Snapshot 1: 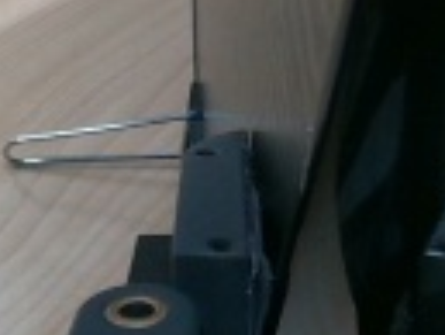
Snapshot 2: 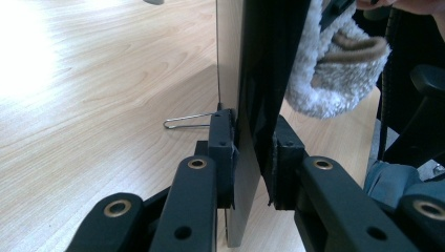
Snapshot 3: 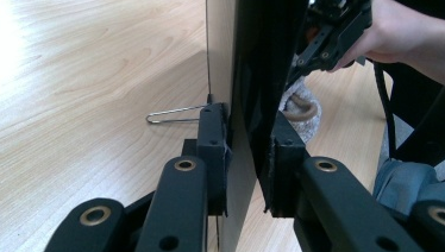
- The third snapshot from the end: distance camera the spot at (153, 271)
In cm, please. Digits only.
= 9.5
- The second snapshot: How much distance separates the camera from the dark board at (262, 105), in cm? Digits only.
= 7.2
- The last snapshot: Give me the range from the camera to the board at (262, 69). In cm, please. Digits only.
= 6.6
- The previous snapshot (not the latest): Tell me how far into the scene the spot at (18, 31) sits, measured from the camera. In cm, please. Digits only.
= 30.5
